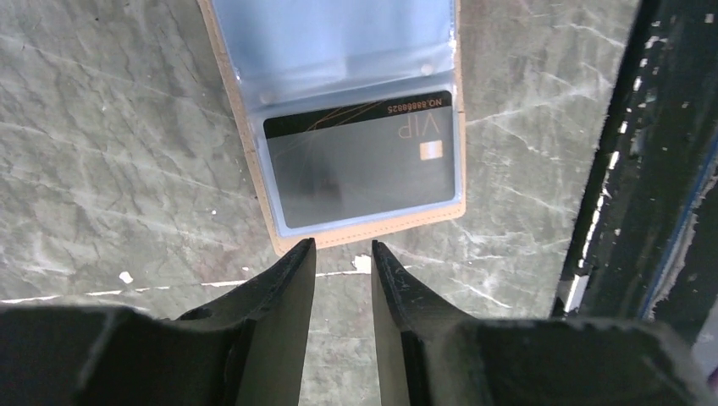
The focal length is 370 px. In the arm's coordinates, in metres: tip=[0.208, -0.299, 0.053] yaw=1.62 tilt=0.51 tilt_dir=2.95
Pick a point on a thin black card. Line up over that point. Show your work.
Thin black card: pixel (362, 156)
Where the gripper would land: (337, 214)
Offset right in the picture ≈ 0.012 m
Offset up in the picture ≈ 0.029 m
Picture right, in the arm's axes = (cos(yaw), sin(yaw)) = (cos(1.62), sin(1.62)) = (-0.049, 0.999)
Picture up, in the arm's axes = (-sin(yaw), cos(yaw)) = (-0.999, -0.049)
Move = offset right × picture right + offset up × picture up = 0.012 × (-0.049, 0.999) + 0.029 × (-0.999, -0.049) = (-0.030, 0.011) m
New position = tip + move = (0.208, -0.299) + (-0.030, 0.011) = (0.178, -0.288) m
Distance to move = √((-0.030)² + 0.011²) = 0.032 m
Already lined up (within 0.02 m)? 0.032 ≥ 0.02, so no
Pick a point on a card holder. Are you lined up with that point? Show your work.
Card holder: pixel (345, 90)
Where the gripper would land: (337, 214)
Offset right in the picture ≈ 0.004 m
Offset up in the picture ≈ 0.059 m
Picture right, in the arm's axes = (cos(yaw), sin(yaw)) = (cos(1.62), sin(1.62)) = (-0.049, 0.999)
Picture up, in the arm's axes = (-sin(yaw), cos(yaw)) = (-0.999, -0.049)
Move = offset right × picture right + offset up × picture up = 0.004 × (-0.049, 0.999) + 0.059 × (-0.999, -0.049) = (-0.059, 0.001) m
New position = tip + move = (0.208, -0.299) + (-0.059, 0.001) = (0.149, -0.298) m
Distance to move = √((-0.059)² + 0.001²) = 0.059 m
Lined up (within 0.02 m)? 0.059 ≥ 0.02, so no
